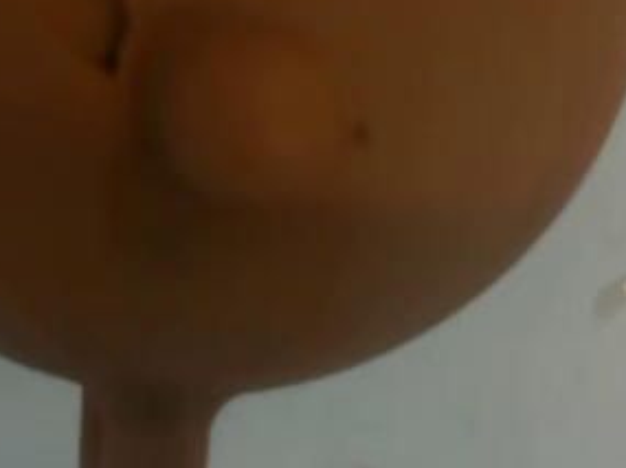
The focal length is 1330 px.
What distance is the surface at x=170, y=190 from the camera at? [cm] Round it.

11cm

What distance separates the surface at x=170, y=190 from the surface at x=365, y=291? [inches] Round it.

1in

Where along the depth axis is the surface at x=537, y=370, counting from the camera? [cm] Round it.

22cm

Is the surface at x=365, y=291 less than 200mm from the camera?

Yes

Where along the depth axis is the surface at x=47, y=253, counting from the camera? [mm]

112mm

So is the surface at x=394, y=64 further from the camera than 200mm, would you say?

No

